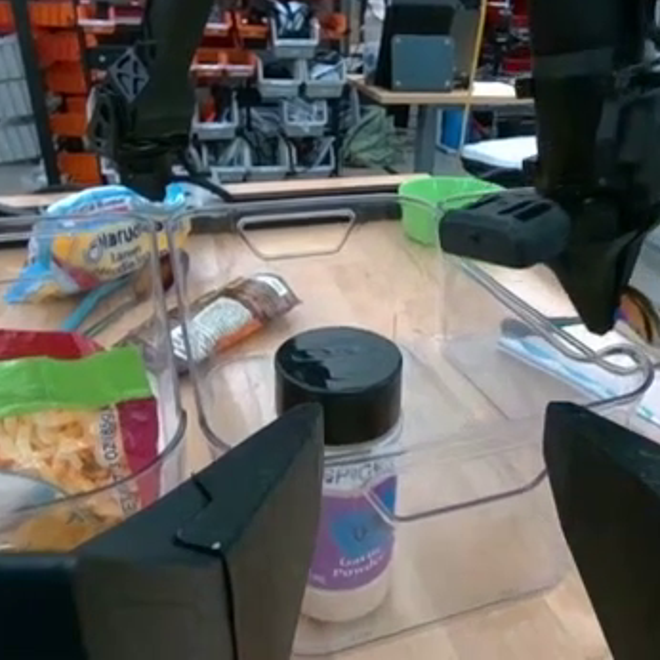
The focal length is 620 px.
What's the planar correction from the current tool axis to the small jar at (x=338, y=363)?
The gripper should go 2.2 cm left and 3.2 cm down.

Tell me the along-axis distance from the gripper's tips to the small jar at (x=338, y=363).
Close to 9.6 cm.

